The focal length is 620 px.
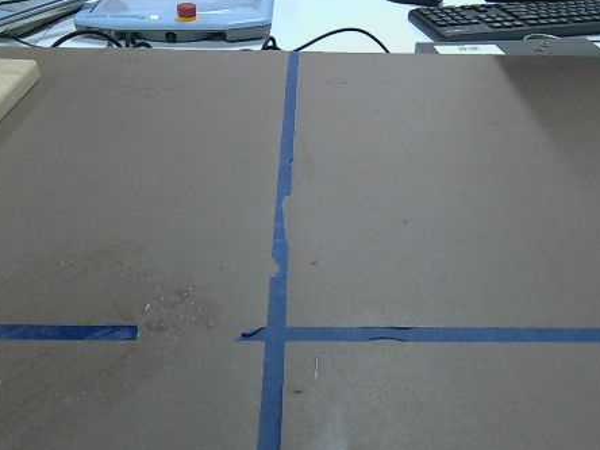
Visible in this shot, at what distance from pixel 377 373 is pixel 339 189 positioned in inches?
6.50

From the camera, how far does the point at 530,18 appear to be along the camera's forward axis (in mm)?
1009

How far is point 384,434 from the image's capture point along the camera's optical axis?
27.5cm

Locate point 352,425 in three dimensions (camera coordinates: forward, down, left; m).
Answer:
(0.279, 0.090, -0.023)

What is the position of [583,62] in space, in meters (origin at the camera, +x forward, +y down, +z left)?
(0.633, -0.166, -0.290)

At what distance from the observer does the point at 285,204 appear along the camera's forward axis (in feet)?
1.380

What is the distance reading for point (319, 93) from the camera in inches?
22.27

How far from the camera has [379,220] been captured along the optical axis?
0.407 metres

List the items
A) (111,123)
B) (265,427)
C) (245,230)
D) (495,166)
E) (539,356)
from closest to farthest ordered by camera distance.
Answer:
(265,427) → (539,356) → (245,230) → (495,166) → (111,123)

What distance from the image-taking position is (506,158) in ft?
1.559

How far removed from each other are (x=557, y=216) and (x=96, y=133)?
0.350 meters

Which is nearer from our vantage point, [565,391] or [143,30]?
[565,391]

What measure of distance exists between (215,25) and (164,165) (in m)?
0.535

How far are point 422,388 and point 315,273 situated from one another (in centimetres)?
9.7

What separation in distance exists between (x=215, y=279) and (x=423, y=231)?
13.6 centimetres

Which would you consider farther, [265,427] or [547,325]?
[547,325]

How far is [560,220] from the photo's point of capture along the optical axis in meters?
0.409

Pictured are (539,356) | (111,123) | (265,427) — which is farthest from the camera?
(111,123)

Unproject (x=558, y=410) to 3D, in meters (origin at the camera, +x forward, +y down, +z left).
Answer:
(0.287, 0.086, -0.120)

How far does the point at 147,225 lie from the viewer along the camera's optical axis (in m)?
0.400

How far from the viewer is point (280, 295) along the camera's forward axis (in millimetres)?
349

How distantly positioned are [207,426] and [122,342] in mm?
70
